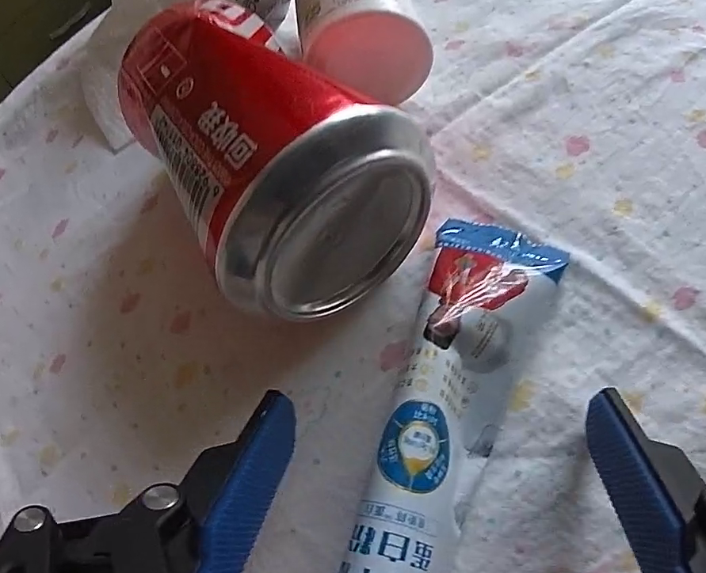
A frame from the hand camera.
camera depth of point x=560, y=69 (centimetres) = 17.0
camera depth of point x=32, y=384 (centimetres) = 16.1
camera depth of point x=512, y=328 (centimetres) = 11.5
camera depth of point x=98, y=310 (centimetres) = 16.7
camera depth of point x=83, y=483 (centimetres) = 13.9
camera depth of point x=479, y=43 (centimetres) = 18.5
